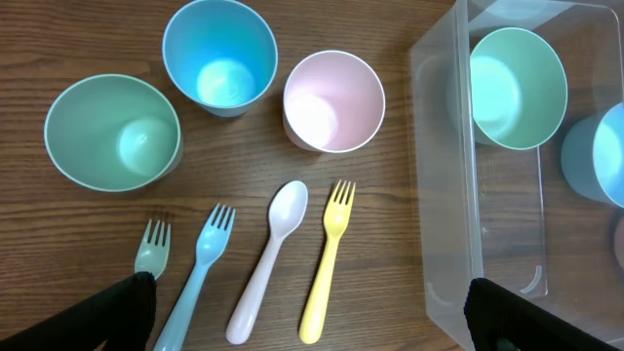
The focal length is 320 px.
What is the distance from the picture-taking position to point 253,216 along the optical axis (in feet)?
0.98

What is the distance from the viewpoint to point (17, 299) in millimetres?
257

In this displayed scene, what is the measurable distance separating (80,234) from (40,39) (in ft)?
0.55

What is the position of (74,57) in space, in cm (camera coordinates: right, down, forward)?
(-20.6, -10.3, 26.9)

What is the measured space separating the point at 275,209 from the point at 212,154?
0.08 metres

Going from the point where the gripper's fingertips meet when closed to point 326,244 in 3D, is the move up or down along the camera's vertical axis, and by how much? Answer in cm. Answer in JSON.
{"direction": "down", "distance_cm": 3.2}

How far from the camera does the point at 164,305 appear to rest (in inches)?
11.07

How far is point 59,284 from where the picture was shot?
26.4 cm

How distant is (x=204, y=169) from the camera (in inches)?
11.44

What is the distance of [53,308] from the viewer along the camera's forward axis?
10.33 inches

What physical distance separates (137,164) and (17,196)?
3.79 inches

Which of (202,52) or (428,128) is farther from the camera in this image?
(428,128)

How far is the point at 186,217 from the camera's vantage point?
0.29 meters

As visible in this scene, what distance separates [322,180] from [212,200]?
106mm

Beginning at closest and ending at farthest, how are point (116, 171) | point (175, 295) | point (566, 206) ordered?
point (116, 171) → point (175, 295) → point (566, 206)

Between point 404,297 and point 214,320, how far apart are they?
191 mm

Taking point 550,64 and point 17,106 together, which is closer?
point 17,106

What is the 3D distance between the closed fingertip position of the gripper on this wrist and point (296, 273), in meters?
0.22

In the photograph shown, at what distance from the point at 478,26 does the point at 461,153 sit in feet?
0.49

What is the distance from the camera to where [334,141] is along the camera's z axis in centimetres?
29.7

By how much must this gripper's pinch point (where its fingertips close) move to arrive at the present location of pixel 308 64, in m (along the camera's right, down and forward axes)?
(-0.003, -0.117, 0.140)

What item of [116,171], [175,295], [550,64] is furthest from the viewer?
[550,64]

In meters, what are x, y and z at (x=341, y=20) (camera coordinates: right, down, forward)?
(0.029, -0.159, 0.322)

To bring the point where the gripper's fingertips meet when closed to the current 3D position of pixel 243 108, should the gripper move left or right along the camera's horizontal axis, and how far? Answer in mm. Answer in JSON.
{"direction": "left", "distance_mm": 53}

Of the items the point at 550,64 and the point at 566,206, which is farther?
the point at 566,206

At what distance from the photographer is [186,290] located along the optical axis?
10.92 inches

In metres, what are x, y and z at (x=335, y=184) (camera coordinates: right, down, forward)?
(0.022, 0.008, 0.317)
